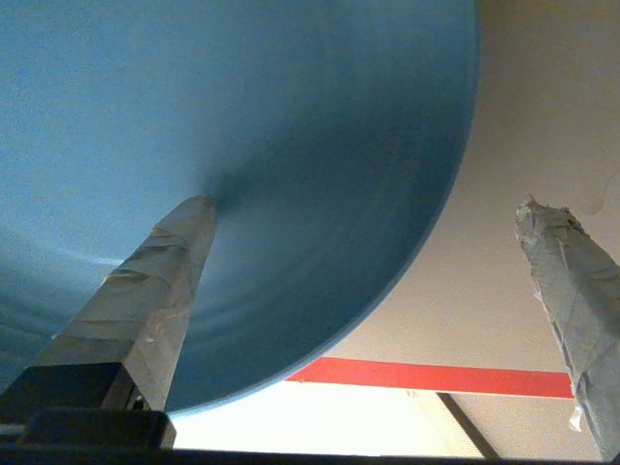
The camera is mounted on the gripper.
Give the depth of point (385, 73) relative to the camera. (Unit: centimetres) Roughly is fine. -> 12 centimetres
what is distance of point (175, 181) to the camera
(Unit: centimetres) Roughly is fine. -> 13 centimetres
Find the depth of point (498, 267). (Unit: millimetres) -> 142 millimetres
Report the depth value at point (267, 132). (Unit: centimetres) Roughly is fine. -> 13 centimetres
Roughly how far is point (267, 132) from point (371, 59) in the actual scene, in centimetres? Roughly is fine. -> 4 centimetres
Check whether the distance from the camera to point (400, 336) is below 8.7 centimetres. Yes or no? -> No
